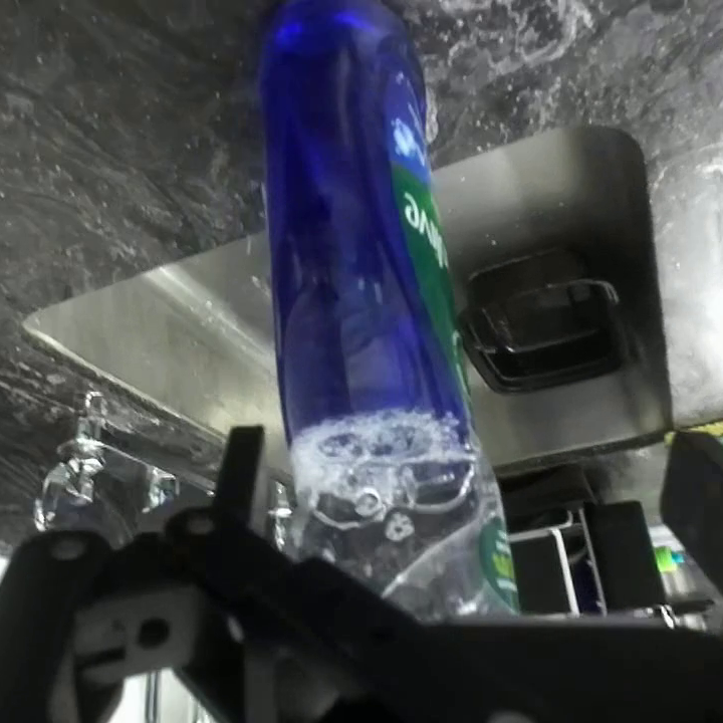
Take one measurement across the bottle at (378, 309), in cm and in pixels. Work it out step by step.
Physical size ≈ 5.5 cm
Edges: (274, 329), (449, 297)
Size in pixels = √((449 − 274)² + (329 − 297)²) = 178 px
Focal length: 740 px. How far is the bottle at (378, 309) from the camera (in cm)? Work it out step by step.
Distance from the camera = focal length × physical size ÷ size in pixels = 740 × 5.5 ÷ 178 = 22.9 cm
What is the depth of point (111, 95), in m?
0.310
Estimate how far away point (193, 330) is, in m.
0.696
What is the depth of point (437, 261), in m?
0.232
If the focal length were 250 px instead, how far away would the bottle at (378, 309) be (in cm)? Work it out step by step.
Distance from the camera = focal length × physical size ÷ size in pixels = 250 × 5.5 ÷ 178 = 7.7 cm
